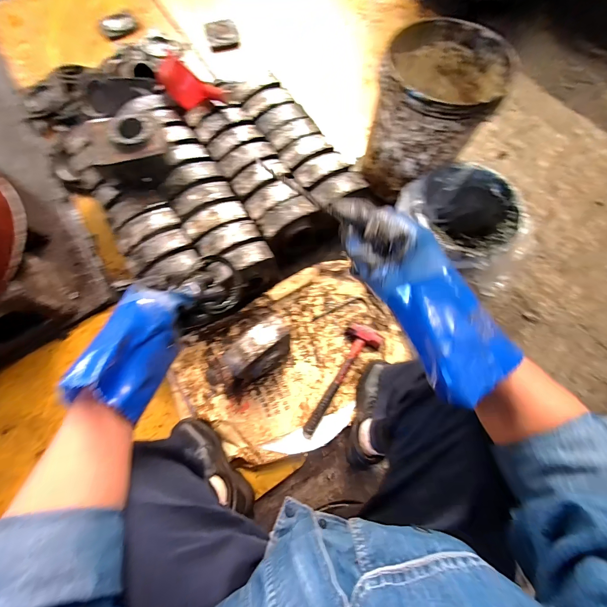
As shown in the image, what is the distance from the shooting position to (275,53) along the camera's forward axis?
3.792 ft

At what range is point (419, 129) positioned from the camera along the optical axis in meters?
0.662

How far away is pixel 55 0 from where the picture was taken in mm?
1097

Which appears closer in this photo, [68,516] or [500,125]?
[68,516]

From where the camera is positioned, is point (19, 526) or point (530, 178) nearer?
point (19, 526)

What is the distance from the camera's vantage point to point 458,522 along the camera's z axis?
1.081 ft

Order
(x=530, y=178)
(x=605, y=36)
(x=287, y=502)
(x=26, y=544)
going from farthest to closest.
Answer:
1. (x=605, y=36)
2. (x=530, y=178)
3. (x=287, y=502)
4. (x=26, y=544)

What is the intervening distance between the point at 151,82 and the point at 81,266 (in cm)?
59.9

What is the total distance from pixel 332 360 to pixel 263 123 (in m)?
0.689

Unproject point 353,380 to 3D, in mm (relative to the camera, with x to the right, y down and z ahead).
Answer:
(136, 209, 774)

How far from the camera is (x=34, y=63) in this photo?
1048mm

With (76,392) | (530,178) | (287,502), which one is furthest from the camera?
(530,178)

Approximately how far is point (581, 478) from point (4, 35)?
1.907 metres

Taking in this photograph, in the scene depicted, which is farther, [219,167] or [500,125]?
[500,125]

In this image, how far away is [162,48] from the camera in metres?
1.038

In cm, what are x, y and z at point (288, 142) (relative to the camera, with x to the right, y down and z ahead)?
(-4.2, -44.4, 79.3)

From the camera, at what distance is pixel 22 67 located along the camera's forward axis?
1.042 metres

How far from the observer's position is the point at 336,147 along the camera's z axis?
1.442 meters

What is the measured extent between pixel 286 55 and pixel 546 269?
126.3 cm

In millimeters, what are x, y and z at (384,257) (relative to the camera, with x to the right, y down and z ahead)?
(79, -44, 278)

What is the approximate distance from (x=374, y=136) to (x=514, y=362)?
74.8cm

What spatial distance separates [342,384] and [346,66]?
136.0 centimetres

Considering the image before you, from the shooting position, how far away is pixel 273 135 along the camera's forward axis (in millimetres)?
798
